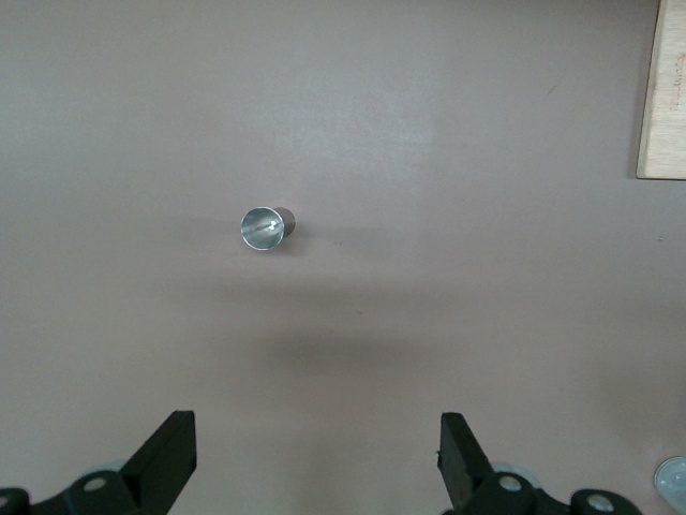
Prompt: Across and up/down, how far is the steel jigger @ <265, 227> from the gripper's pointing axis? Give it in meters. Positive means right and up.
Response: (-0.082, 0.074)

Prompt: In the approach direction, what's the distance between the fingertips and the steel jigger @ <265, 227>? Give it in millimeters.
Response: 309

